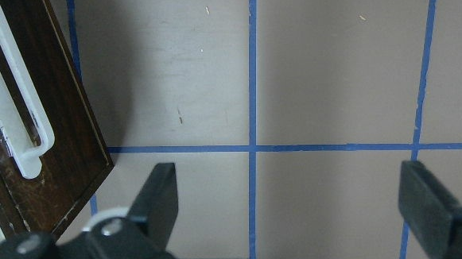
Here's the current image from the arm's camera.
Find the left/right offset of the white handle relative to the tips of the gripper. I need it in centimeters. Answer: left: 24.2 centimeters
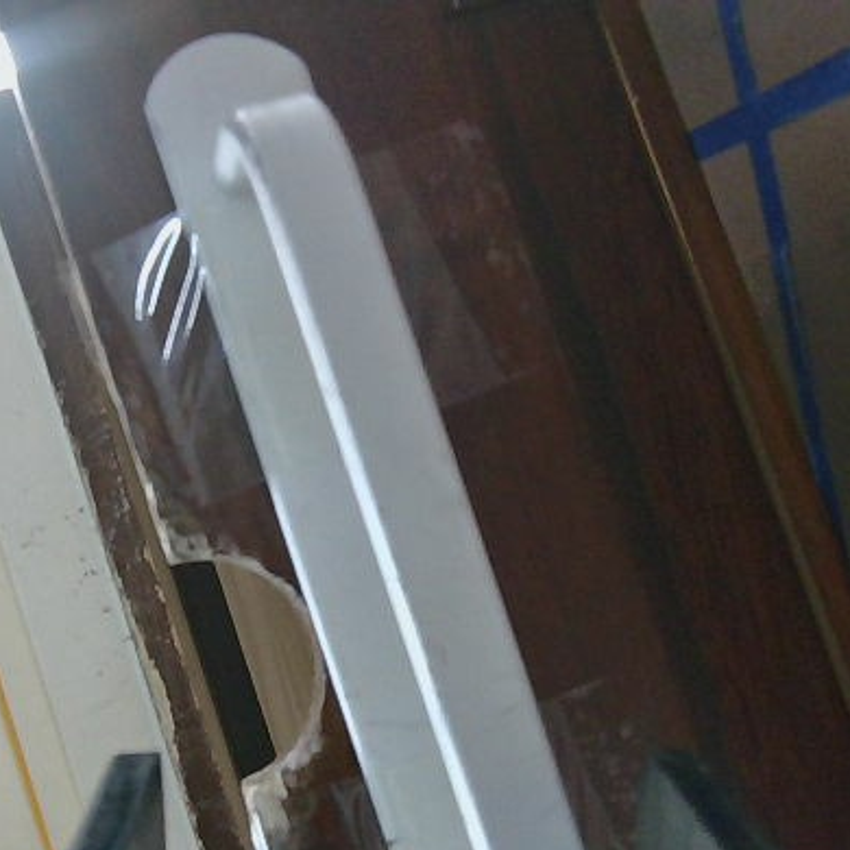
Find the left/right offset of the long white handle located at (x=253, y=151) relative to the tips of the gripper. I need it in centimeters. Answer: left: 2.2 centimeters
